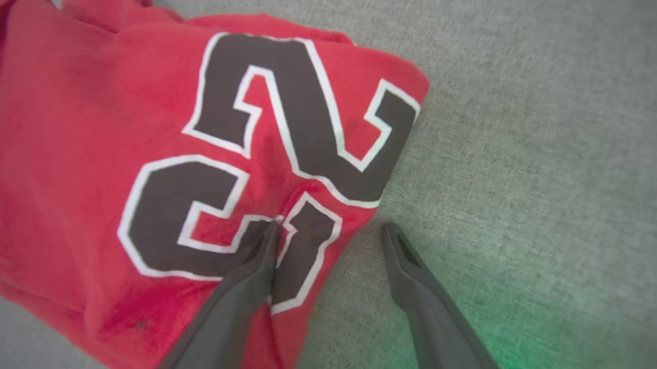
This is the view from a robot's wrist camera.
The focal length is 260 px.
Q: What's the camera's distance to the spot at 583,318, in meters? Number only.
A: 0.073
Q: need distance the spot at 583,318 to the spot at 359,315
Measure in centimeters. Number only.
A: 6.6
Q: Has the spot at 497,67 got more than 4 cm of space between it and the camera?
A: Yes.
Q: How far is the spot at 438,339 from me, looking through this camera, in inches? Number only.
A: 2.4
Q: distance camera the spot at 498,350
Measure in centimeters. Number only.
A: 7.6
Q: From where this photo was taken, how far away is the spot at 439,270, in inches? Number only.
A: 3.3
